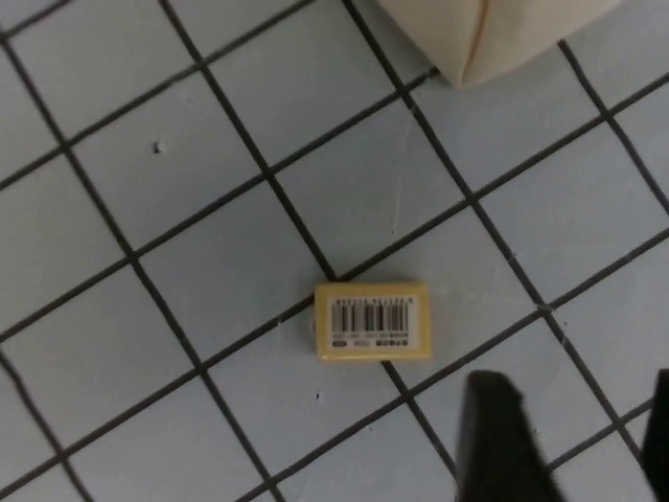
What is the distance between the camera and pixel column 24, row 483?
The depth is 19.9 centimetres.
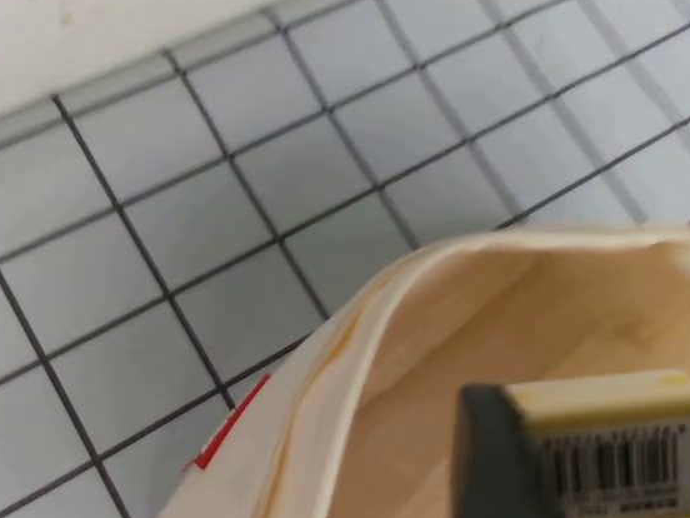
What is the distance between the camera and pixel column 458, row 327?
The depth is 28.9 centimetres.
